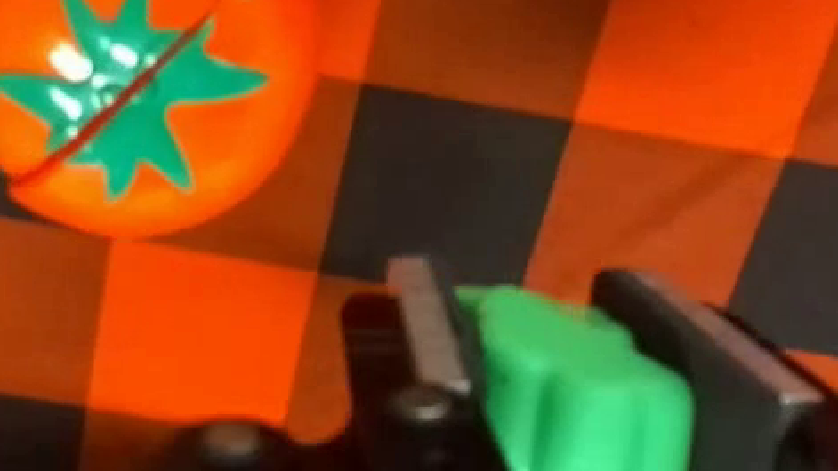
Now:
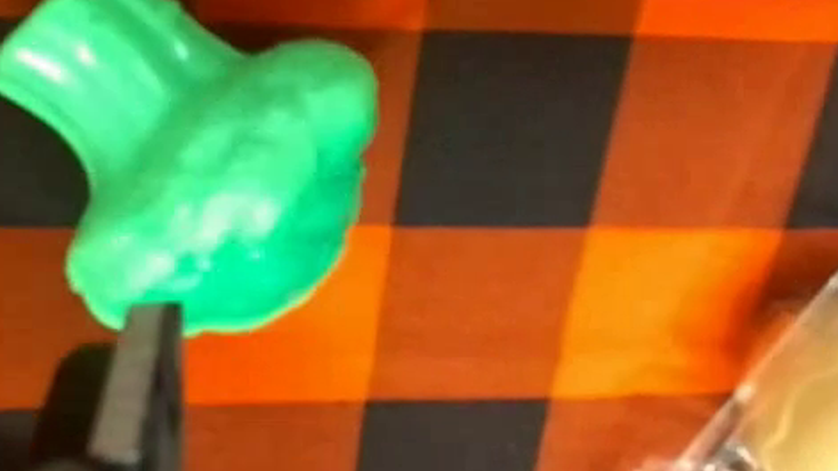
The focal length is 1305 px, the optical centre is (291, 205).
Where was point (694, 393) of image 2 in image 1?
out of view
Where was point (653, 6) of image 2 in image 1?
out of view
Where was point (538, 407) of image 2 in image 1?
out of view
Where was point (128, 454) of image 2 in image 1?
on the gripper
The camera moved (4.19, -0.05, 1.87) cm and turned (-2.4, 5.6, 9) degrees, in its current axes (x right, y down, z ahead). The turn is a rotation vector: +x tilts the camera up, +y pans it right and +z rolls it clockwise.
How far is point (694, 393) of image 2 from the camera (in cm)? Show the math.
In image 1: out of view, so can't triangulate
Depth by eye ≈ 28.5 cm
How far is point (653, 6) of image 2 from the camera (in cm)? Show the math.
In image 1: out of view, so can't triangulate
Depth by eye ≈ 23.9 cm
